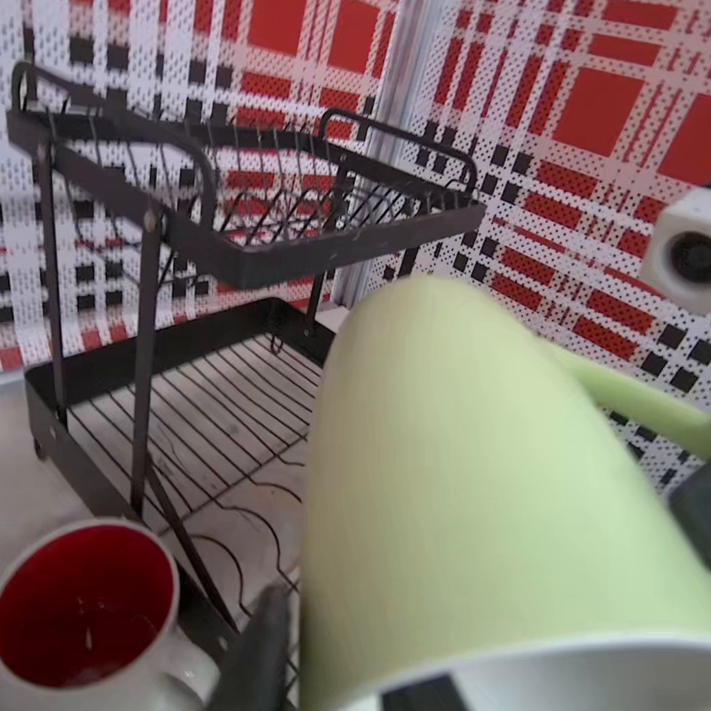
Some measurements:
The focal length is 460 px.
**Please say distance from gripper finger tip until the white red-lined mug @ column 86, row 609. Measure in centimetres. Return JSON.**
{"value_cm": 25}

